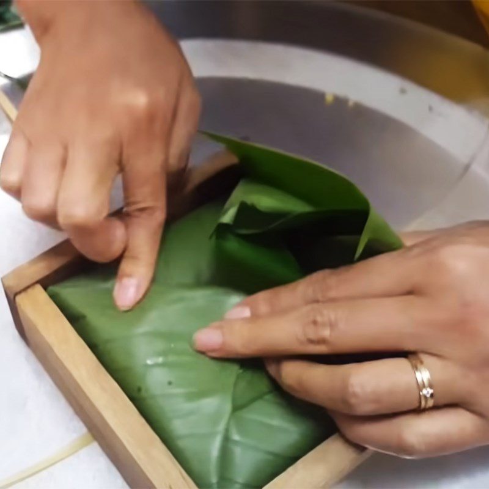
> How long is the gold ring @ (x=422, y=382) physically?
about 1.9 centimeters
